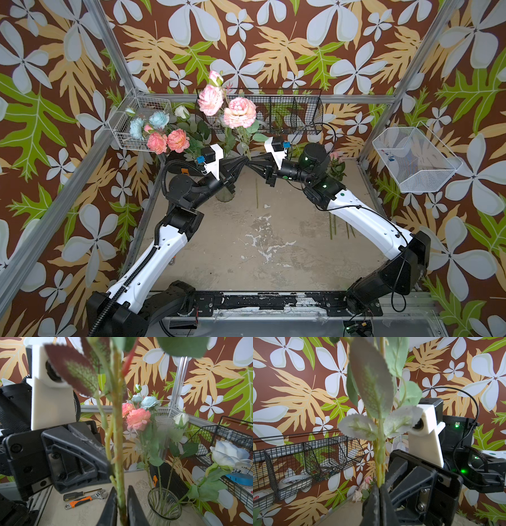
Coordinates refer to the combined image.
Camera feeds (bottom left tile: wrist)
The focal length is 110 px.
How far does the black case seen at (x=177, y=483) lie from the point of view of this shot in inches? Format: JSON
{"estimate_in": 23.3}
Would you say the spot at pixel (x=107, y=520) or the spot at pixel (x=23, y=415) is farther from the camera? Format: JSON
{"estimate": "spot at pixel (x=23, y=415)"}
Now determine: the spot at pixel (x=144, y=352) or the spot at pixel (x=182, y=472), which is farther from the camera? Format: JSON
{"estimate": "spot at pixel (x=182, y=472)"}
What's the straight distance from the spot at pixel (x=64, y=510) over to the black case seen at (x=177, y=483) in inches? Format: JSON
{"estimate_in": 22.7}
For my depth test, please say which of the spot at pixel (x=64, y=510) and the spot at pixel (x=39, y=427) is the farther object. Format: JSON
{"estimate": "spot at pixel (x=64, y=510)"}
the depth at the spot at pixel (x=1, y=371) in inches? Format: JSON
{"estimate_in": 15.6}
Distance, the spot at pixel (x=144, y=352) to the spot at pixel (x=107, y=520) in inches? Format: JSON
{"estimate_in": 25.0}
